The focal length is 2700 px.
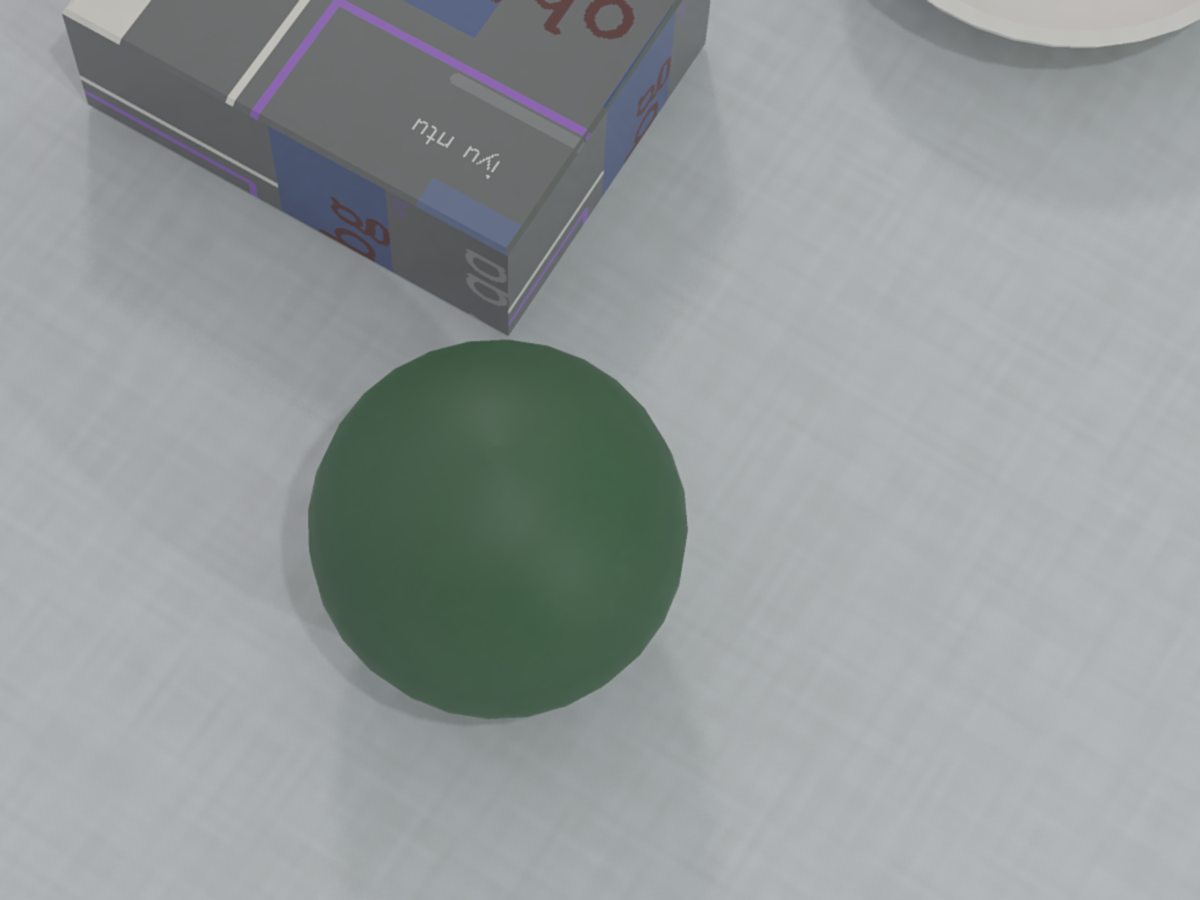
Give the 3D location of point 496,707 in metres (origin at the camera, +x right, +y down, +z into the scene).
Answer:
(-0.015, 0.037, 0.393)

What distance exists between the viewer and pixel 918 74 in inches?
18.52

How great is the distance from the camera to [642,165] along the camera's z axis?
46.2 cm

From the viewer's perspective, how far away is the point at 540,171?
426 mm

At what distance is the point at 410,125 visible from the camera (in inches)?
16.87

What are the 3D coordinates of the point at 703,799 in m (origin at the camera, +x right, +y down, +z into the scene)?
(0.016, 0.054, 0.419)

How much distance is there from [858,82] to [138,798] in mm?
173

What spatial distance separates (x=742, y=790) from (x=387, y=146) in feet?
0.379

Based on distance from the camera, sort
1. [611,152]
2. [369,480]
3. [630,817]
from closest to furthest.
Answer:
[369,480]
[630,817]
[611,152]

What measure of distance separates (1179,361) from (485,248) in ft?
0.390

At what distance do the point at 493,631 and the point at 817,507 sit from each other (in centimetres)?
7.9

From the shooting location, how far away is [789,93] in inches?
18.43

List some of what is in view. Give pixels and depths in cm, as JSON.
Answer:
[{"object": "ball", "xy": [497, 528], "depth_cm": 37.6}]

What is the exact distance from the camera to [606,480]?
38.3cm

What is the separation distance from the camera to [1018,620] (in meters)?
0.432

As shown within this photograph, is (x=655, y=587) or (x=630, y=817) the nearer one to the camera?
(x=655, y=587)

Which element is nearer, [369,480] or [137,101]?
[369,480]

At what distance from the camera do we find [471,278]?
43.6 cm
